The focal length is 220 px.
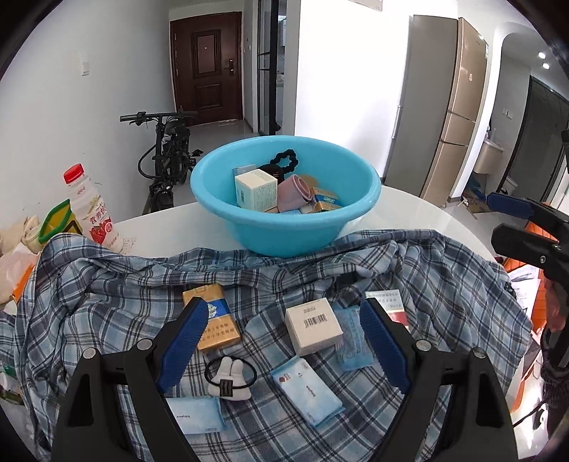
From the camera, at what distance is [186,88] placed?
280.6cm

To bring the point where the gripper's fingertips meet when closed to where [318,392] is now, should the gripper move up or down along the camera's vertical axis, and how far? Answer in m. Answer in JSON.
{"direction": "down", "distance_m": 0.125}

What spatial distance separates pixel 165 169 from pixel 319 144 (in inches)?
45.88

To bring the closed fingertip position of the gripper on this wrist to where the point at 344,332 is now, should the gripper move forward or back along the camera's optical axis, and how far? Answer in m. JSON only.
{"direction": "forward", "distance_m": 0.106}

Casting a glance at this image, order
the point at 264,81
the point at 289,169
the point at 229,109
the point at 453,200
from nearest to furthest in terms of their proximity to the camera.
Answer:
the point at 289,169, the point at 453,200, the point at 264,81, the point at 229,109

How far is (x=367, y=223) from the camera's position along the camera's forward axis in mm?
422

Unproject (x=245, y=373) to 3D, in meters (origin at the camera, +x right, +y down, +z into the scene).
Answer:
(-0.044, 0.154, 0.216)

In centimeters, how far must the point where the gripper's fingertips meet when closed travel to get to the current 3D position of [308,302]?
12.7

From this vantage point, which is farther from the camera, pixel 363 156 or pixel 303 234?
pixel 363 156

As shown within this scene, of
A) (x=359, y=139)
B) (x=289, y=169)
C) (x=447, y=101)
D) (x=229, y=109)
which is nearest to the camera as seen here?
(x=289, y=169)

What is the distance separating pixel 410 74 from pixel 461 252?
170.1 centimetres

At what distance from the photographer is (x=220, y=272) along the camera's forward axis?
0.931 feet

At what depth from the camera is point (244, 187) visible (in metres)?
0.36

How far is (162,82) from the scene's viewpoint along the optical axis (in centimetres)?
204.4

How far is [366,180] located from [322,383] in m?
0.31

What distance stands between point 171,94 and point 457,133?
12.509 feet

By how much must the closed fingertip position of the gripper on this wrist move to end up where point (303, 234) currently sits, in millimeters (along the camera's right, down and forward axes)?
(25, -42, 143)

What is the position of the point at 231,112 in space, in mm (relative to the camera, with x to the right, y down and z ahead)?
(-956, -2328, 3412)

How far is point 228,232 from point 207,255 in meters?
0.08

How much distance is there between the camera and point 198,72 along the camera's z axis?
267.3cm

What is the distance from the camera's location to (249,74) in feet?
8.42

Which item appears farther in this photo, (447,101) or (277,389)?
(447,101)

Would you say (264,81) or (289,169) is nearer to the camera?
(289,169)

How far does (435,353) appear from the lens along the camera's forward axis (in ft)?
0.20

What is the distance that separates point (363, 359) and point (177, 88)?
13.782ft

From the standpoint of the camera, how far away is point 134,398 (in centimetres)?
4.0

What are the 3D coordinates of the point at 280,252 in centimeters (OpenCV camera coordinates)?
(-0.5, 1.8, 31.4)
